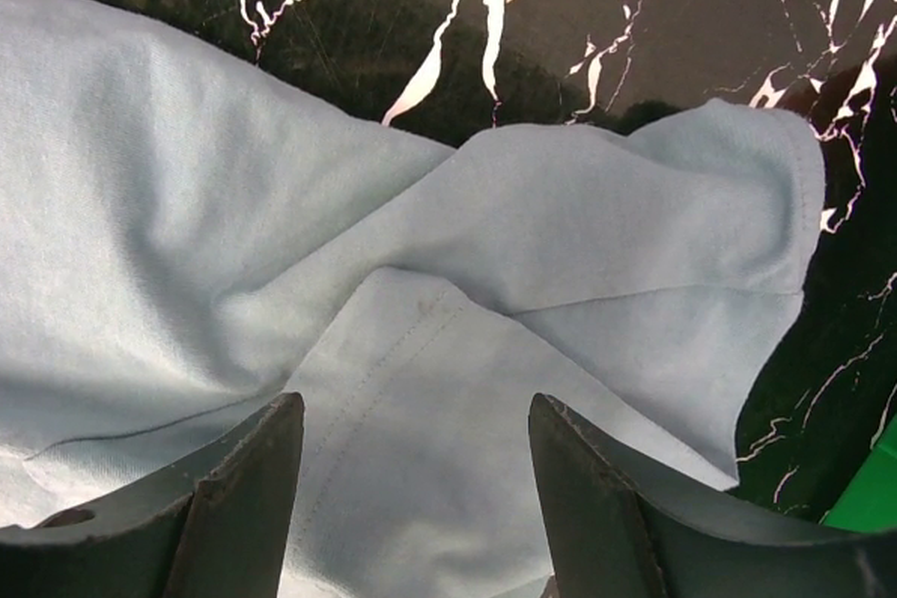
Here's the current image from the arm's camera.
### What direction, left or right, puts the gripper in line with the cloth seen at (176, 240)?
left

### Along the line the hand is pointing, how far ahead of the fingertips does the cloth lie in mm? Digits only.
40

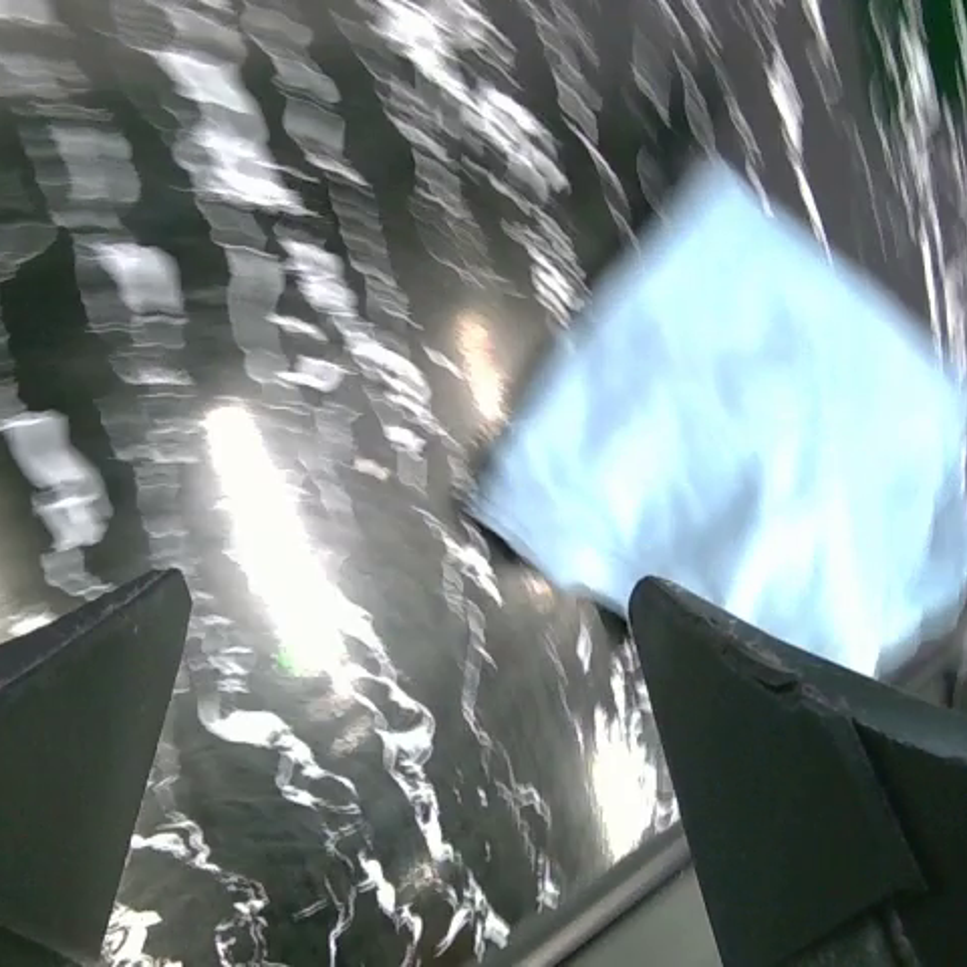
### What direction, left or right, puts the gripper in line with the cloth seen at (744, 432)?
right

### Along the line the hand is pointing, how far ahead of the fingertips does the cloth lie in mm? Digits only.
191

